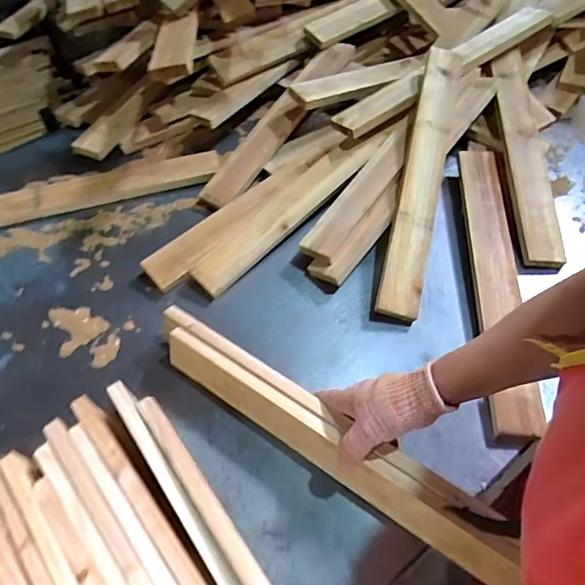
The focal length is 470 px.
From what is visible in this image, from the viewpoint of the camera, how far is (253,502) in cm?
56.5

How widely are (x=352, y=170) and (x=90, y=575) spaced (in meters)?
0.687

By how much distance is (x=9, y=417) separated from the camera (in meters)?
0.639

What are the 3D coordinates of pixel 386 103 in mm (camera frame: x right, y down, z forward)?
(168, -339, 850)

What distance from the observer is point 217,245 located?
2.511 ft

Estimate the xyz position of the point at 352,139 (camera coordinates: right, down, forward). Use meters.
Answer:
(0.108, -0.274, 0.851)

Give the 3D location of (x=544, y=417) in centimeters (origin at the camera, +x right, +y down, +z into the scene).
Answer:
(33.1, 16.5, 62.4)

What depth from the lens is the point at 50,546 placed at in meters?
0.492

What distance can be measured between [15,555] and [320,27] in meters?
1.064

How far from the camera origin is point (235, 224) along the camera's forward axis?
789mm

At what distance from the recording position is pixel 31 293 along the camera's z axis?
76.6cm

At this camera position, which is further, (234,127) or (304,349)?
(234,127)

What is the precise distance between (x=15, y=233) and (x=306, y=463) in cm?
66.0

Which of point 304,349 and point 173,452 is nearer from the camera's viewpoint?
point 173,452

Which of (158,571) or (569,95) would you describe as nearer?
(158,571)

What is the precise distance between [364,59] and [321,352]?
29.91 inches

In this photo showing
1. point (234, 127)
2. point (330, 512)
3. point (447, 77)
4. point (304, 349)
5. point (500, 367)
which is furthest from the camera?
point (234, 127)

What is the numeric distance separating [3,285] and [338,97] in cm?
68.5

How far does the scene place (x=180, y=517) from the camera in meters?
0.511

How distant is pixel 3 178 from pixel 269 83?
0.577 metres

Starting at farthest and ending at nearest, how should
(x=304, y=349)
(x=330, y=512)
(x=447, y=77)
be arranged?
(x=447, y=77)
(x=304, y=349)
(x=330, y=512)

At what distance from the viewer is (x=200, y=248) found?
762 mm

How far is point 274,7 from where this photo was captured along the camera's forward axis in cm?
104.6
